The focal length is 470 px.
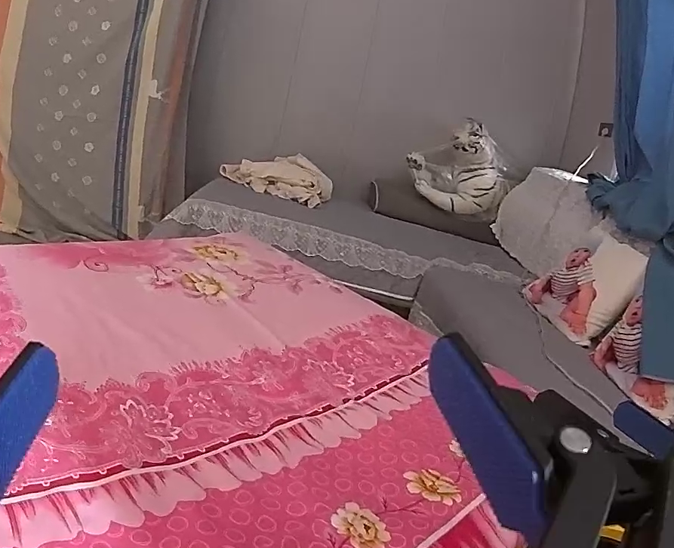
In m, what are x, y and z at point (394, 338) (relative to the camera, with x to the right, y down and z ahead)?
(0.084, 0.093, 0.662)

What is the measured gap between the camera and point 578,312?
133.2 cm

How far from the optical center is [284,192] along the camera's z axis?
2.058 meters

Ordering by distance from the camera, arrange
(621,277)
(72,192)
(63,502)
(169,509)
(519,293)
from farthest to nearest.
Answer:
1. (72,192)
2. (519,293)
3. (621,277)
4. (169,509)
5. (63,502)

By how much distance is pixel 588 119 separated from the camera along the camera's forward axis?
7.784ft

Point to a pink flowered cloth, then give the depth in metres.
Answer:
(167,328), 0.538 metres

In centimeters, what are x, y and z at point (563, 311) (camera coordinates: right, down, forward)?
(73.9, 13.8, 137.9)

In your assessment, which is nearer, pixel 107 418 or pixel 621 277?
pixel 107 418

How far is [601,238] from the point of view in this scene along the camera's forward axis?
1.473 m

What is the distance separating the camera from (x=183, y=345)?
0.516 metres

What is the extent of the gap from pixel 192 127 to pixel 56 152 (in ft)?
2.559

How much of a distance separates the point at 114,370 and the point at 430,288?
1.276m

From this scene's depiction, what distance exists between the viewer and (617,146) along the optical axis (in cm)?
182.4

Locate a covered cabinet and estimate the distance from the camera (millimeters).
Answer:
(77,79), 1795 millimeters

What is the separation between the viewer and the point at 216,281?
703mm

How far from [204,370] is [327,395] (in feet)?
0.447

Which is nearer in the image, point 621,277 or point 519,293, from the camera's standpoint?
point 621,277

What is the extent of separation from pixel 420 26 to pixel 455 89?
1.314ft

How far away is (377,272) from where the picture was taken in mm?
1707
